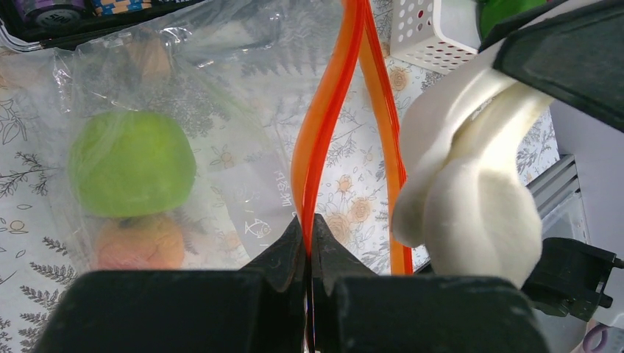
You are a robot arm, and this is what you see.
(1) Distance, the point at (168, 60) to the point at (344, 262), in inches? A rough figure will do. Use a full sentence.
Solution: A straight line from the point at (168, 60) to the point at (344, 262) would be 10 in long.
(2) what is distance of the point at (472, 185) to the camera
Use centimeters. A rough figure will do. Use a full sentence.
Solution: The camera sees the point at (472, 185) at a depth of 10 cm.
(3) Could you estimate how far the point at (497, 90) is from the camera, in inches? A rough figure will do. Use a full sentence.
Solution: The point at (497, 90) has a depth from the camera of 4 in.
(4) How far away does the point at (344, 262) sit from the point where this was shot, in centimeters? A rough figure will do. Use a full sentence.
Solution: The distance between the lens and the point at (344, 262) is 9 cm.
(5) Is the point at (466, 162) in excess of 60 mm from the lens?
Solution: yes
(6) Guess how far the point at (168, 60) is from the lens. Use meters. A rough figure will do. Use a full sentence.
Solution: The camera is separated from the point at (168, 60) by 0.26 m.
